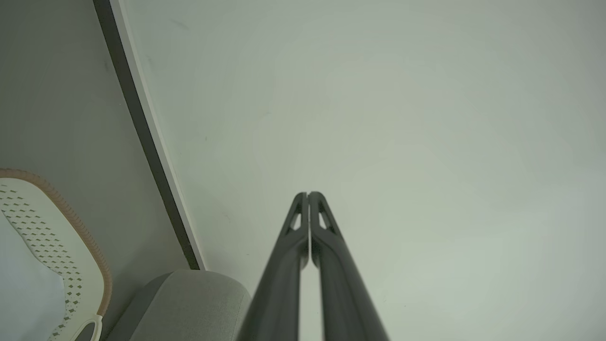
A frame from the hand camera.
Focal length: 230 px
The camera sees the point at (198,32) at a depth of 52.2 cm.
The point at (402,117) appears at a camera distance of 60.6 cm.
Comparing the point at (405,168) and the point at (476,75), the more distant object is the point at (405,168).
